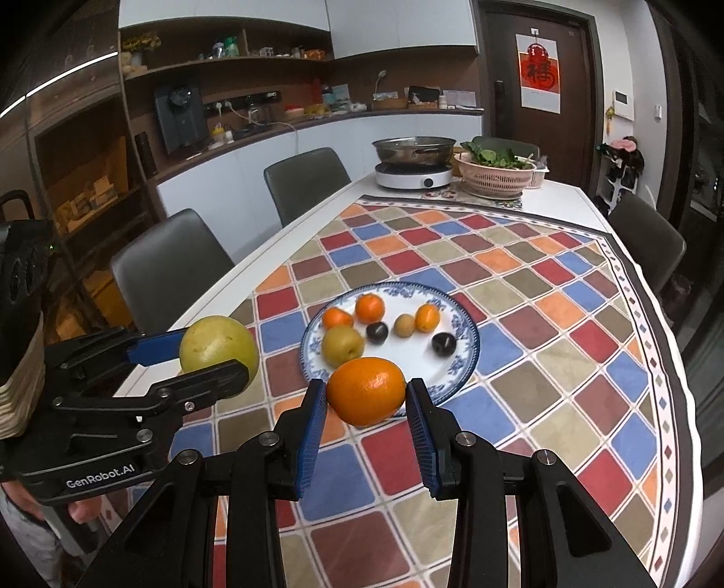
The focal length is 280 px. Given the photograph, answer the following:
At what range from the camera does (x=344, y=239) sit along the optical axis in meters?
0.577

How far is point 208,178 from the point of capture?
2.876 ft

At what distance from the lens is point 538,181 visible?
764 mm

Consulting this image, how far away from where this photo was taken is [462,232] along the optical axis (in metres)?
0.549

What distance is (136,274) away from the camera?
2.073ft

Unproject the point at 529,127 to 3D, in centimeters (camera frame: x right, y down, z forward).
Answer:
(129.2, -146.2, 156.9)

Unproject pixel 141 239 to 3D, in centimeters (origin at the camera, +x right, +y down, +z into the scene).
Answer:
(-69.9, -22.4, 64.0)

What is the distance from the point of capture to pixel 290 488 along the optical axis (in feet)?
0.203

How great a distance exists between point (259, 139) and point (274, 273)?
95.0 centimetres

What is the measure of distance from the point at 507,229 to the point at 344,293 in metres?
0.395

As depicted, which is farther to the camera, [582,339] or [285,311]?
[285,311]

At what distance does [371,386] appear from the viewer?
0.109 metres

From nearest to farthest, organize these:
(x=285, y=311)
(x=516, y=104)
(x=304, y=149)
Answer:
(x=285, y=311) → (x=304, y=149) → (x=516, y=104)

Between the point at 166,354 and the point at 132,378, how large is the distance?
351 millimetres

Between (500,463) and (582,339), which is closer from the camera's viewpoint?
(500,463)

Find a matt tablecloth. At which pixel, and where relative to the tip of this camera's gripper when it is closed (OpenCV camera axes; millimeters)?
(543, 290), offset (285, -71, 256)

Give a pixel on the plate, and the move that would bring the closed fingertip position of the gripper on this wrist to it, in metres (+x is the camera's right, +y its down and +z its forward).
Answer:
[466, 335], offset (0.121, -0.008, 0.195)

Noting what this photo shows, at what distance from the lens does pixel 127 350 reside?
121 mm

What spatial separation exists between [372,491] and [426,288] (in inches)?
11.02
